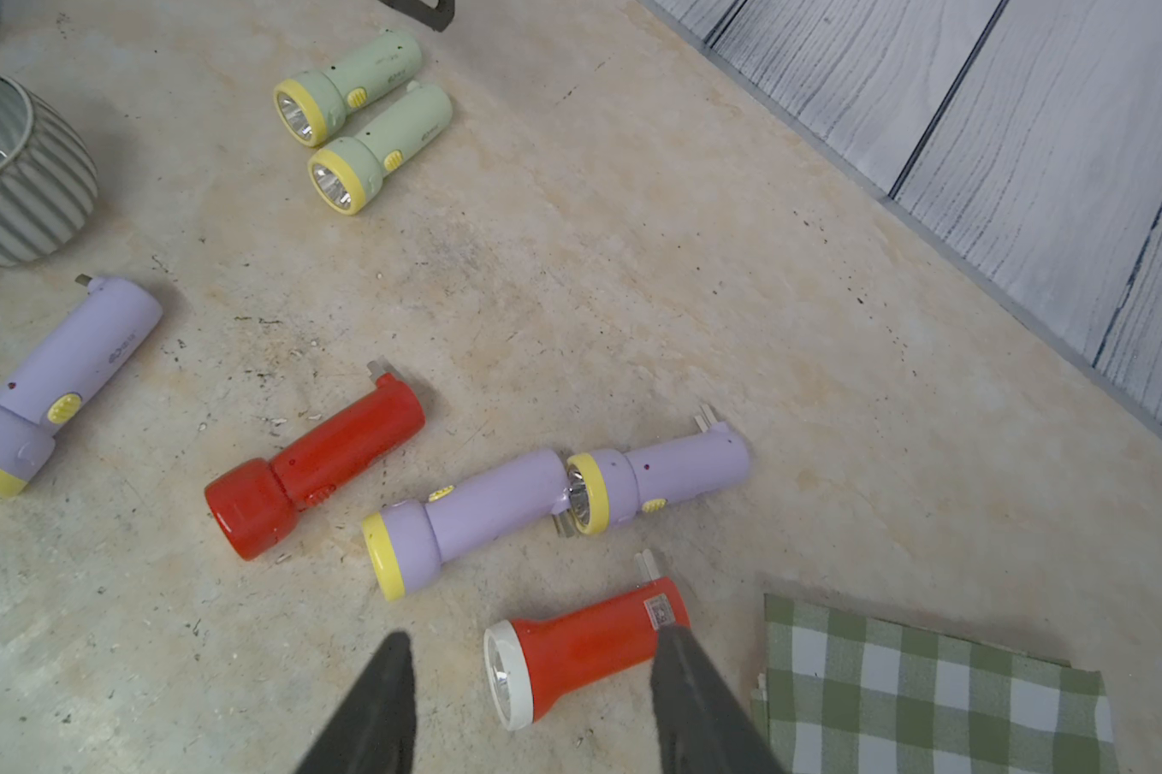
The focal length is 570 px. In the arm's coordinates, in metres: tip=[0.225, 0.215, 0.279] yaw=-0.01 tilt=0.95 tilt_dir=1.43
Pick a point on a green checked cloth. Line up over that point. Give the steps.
Green checked cloth: pixel (923, 701)
Going straight down, the gripper lands at: (456, 634)
Gap right in the image ~ 0.279 m
Gap up in the image ~ -0.030 m
Image right, in the arm's axes = (cos(yaw), sin(yaw)) = (cos(-0.01), sin(-0.01)) = (1.000, -0.010)
Image up, in the arm's axes = (-sin(yaw), cos(yaw)) = (0.010, 1.000)
Move = gap right * image right + gap up * image up = 0.279 * (1.000, -0.010) + (-0.030) * (0.010, 1.000) = (0.279, -0.033) m
Goal = tip + move = (0.225, 0.215) + (0.279, -0.033) = (0.504, 0.182) m
Length of the move = sqrt(0.279**2 + (-0.033)**2) = 0.281 m
Lined up before the move (within 0.02 m)? 0.281 >= 0.02, so no
